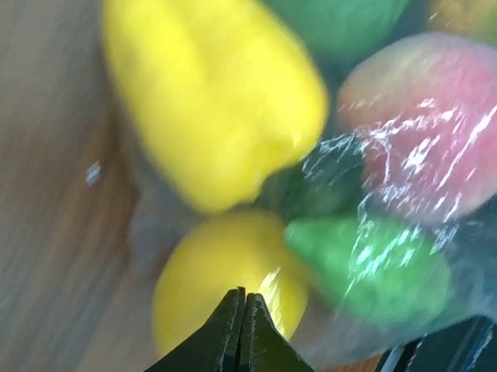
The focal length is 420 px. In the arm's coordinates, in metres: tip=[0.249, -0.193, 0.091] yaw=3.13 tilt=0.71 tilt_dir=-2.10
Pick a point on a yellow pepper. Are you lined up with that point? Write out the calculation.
Yellow pepper: at (222, 93)
Spot straight below the gripper: (226, 281)
Offset right in the image: about -0.003 m
Offset up in the image: about 0.071 m
Image right, in the arm's axes = (cos(yaw), sin(yaw)) = (cos(3.13), sin(3.13)) = (-1.000, 0.012)
Image up, in the arm's axes = (-sin(yaw), cos(yaw)) = (-0.012, -1.000)
Move = offset right * image right + offset up * image up = -0.003 * (-1.000, 0.012) + 0.071 * (-0.012, -1.000) = (0.002, -0.071) m
Goal = tip + move = (0.249, -0.193) + (0.002, -0.071) = (0.251, -0.264) m
Distance to move = sqrt(0.002^2 + (-0.071)^2) = 0.071 m
Lined up (within 0.02 m)? 0.071 >= 0.02, so no
